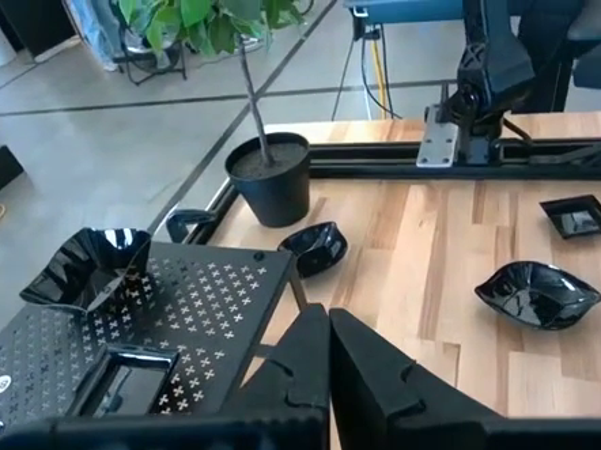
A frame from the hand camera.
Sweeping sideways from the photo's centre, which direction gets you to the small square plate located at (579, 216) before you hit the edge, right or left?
right
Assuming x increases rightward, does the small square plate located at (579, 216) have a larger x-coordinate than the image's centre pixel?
yes
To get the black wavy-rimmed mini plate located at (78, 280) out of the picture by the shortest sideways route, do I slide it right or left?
left
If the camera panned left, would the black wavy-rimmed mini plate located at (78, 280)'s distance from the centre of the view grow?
no
